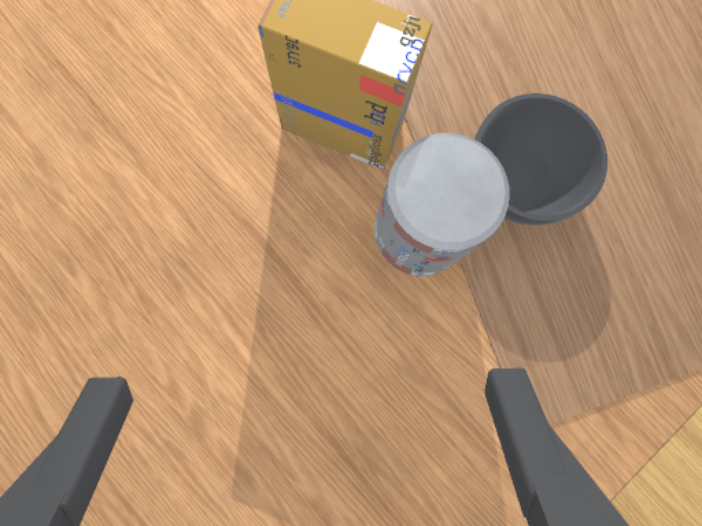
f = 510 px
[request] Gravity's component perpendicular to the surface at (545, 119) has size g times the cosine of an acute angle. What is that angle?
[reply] 72 degrees
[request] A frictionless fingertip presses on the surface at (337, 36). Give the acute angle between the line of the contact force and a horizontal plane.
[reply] 90 degrees
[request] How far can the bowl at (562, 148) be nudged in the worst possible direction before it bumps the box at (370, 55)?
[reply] 2.2 inches
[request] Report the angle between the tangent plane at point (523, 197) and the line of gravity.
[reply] 90 degrees
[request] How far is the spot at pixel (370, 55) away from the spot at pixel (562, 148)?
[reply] 7.9 inches
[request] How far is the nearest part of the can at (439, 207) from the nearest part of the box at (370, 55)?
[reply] 0.9 inches
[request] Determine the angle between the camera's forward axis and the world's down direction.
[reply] 10 degrees
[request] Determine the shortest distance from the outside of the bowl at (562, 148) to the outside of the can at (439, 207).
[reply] 0.3 inches
